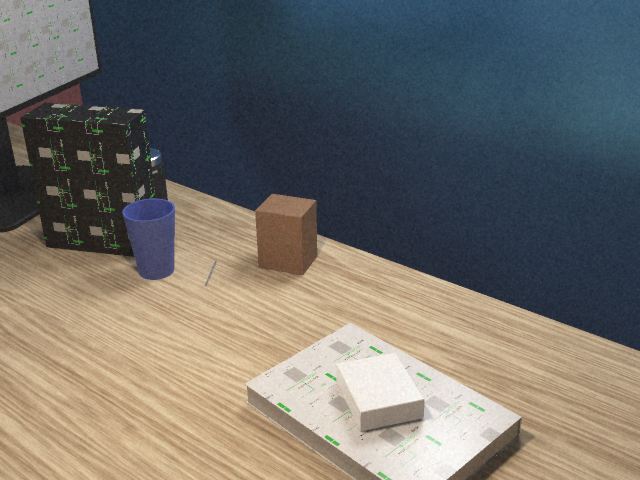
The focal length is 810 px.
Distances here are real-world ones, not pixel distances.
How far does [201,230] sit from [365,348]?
43.2cm

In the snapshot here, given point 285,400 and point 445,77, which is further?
point 445,77

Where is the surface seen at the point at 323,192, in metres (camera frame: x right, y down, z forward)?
(0.007, -0.098, 1.683)

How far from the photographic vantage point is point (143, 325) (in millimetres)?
1055

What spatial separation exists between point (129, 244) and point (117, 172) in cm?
11.6

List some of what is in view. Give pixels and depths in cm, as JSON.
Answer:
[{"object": "cup", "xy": [152, 236], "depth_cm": 111.4}, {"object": "box", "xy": [88, 173], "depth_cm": 116.3}]

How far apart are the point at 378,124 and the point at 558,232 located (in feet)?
1.272

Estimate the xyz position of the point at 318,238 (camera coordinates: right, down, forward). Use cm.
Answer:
(-0.2, -0.2, 125.7)

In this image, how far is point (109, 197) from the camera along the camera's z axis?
1.174m

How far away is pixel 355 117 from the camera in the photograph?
1.552m

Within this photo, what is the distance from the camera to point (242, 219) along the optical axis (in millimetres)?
1318

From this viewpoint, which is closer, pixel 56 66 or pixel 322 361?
pixel 322 361

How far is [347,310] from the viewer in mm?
1078

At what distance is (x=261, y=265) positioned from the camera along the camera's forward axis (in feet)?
3.860

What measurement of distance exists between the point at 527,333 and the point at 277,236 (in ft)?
1.192

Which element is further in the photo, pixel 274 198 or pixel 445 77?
pixel 445 77

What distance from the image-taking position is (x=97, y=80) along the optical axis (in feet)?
6.663

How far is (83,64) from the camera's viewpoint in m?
1.504
